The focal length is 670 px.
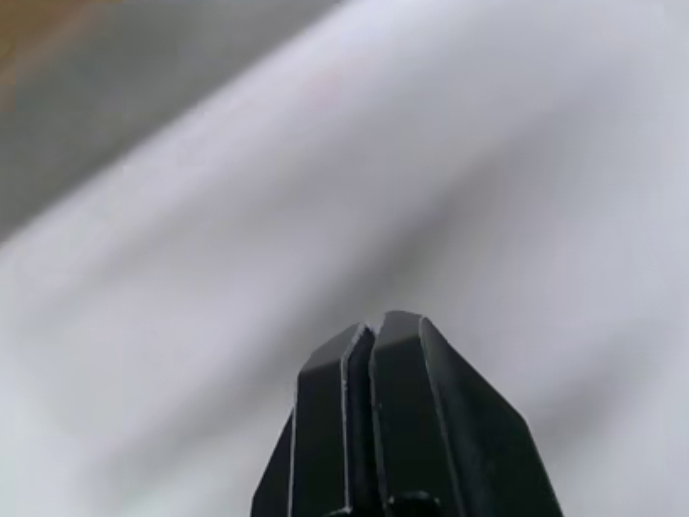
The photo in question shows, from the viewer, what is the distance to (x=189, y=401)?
0.149m

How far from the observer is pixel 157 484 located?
0.140 meters

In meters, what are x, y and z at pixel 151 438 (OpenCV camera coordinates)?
(-0.043, 0.040, 0.144)

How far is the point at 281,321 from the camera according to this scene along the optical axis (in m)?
0.161

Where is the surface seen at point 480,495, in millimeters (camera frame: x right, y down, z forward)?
(13, 22, 62)

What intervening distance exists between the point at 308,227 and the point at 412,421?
10.5cm

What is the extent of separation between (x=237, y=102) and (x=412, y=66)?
0.052m

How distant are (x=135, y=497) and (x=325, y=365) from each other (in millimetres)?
79

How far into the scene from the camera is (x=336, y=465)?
0.227 ft

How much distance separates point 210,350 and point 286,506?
3.56 inches

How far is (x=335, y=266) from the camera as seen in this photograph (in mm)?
168

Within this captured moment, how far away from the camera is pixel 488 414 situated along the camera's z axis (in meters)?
0.072

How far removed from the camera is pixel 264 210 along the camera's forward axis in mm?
170

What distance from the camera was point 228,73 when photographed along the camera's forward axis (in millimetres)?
179

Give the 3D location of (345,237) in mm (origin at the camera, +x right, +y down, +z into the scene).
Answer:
(0, -5, 171)

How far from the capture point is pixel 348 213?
17.4 cm
